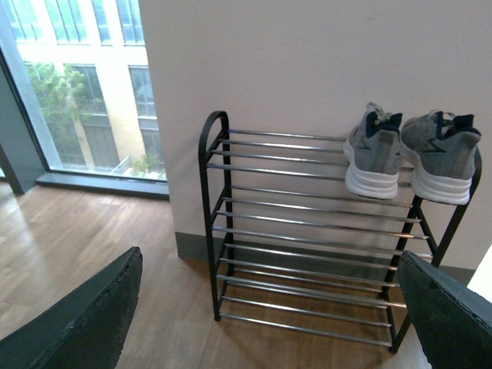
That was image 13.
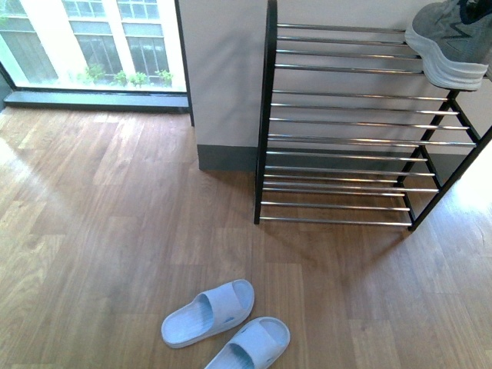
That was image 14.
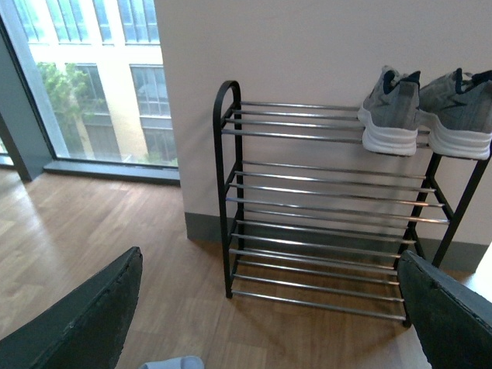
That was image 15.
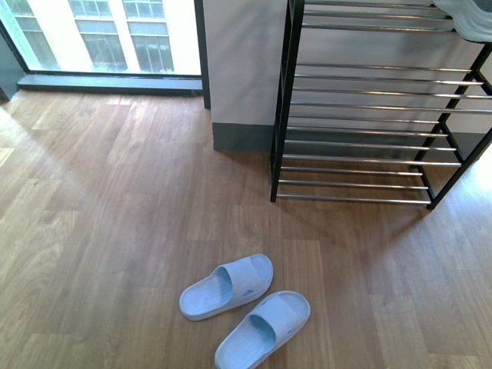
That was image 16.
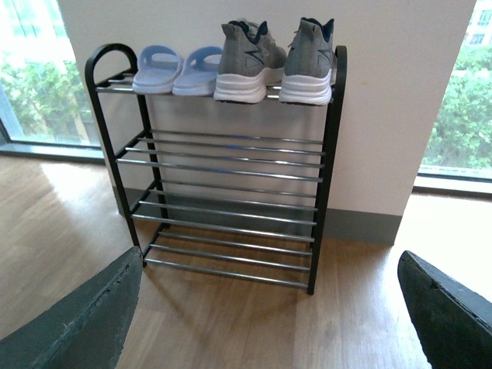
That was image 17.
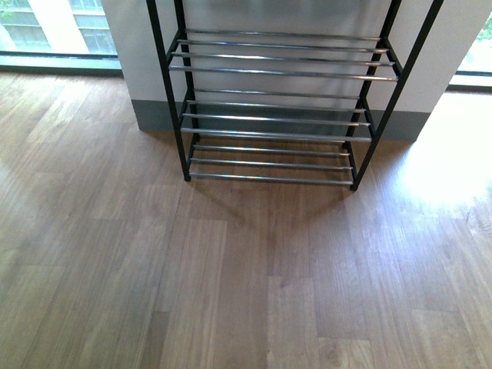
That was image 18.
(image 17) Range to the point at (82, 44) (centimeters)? 77.6
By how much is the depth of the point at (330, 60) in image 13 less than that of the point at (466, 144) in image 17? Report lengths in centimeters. 46.3
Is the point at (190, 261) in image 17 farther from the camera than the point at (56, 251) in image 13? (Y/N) N
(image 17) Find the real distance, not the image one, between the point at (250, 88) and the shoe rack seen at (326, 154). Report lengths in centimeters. 18.6
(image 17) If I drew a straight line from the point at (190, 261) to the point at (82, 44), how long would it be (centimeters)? 64.4
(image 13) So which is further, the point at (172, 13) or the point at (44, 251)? point at (44, 251)
